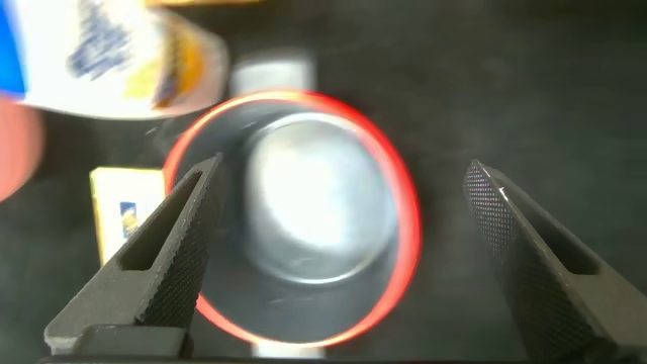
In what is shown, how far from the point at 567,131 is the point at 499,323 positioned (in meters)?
0.132

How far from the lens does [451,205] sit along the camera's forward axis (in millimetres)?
219

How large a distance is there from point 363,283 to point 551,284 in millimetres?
161

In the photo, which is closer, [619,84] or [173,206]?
[173,206]

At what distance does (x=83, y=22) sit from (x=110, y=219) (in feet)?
0.575

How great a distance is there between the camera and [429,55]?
20.7 cm

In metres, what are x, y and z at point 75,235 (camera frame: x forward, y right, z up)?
(0.299, -0.227, -0.046)

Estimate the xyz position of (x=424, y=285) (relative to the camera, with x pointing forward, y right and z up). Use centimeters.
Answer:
(23.1, 7.2, -7.1)

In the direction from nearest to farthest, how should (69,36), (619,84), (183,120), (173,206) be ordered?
(173,206)
(69,36)
(619,84)
(183,120)

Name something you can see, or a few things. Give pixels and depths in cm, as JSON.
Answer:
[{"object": "red-rimmed bowl", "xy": [405, 222], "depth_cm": 16.3}]

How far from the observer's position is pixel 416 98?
213 millimetres

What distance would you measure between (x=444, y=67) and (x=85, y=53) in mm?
193

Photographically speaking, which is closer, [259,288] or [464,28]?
[464,28]

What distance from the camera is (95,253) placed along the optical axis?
297 mm

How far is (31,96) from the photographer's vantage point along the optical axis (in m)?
0.135

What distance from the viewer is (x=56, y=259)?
12.20 inches

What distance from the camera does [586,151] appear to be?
0.641 feet

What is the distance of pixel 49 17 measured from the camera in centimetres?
13.2
